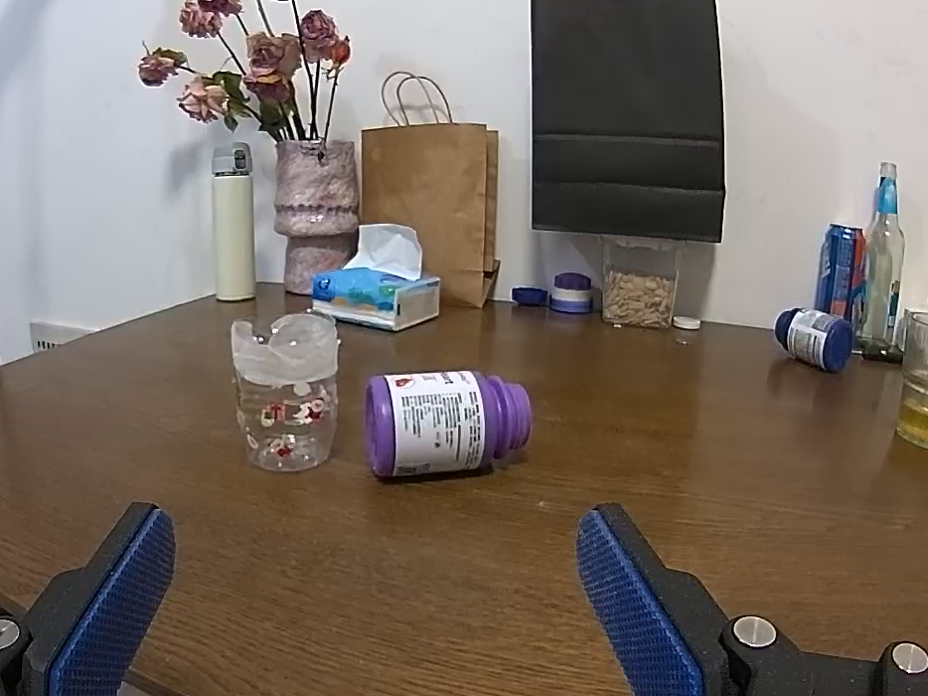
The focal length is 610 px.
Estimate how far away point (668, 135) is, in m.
0.654
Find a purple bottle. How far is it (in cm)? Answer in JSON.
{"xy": [443, 422], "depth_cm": 35.6}
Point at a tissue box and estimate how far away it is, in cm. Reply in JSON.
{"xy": [366, 296], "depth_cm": 73.3}
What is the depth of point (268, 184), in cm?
104.0
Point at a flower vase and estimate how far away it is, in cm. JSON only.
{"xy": [316, 175], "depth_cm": 87.5}
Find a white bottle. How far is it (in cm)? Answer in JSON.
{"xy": [233, 161], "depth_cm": 84.2}
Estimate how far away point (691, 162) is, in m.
0.647
